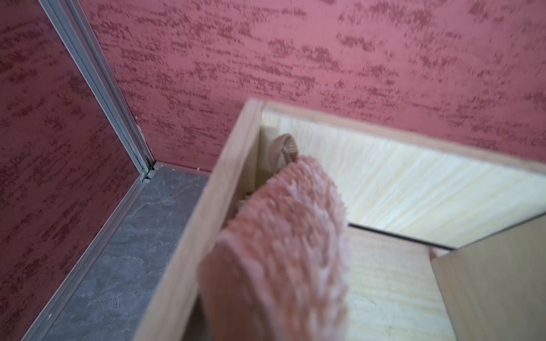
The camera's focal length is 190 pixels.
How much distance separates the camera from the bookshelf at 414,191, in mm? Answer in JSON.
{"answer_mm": 128}
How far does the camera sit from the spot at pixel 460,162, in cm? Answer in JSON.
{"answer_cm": 11}
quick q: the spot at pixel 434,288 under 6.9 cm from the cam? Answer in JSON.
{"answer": false}
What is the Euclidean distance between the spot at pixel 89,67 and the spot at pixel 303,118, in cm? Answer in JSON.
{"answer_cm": 43}
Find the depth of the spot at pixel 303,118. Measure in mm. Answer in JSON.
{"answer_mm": 107}
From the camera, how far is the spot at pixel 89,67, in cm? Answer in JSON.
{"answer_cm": 34}
